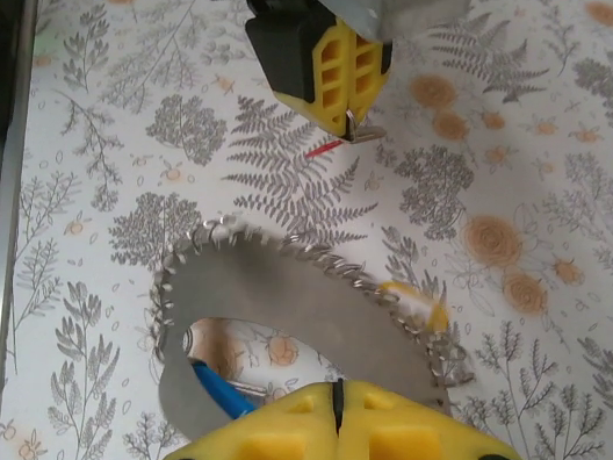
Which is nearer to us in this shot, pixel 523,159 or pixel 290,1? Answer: Pixel 290,1.
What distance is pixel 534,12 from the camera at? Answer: 17.6 in.
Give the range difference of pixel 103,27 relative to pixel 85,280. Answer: 4.8 in.
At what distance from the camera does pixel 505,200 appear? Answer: 12.9 in.
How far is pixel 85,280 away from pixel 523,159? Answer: 12.8 in.
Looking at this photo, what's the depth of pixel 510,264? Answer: 11.8 in.
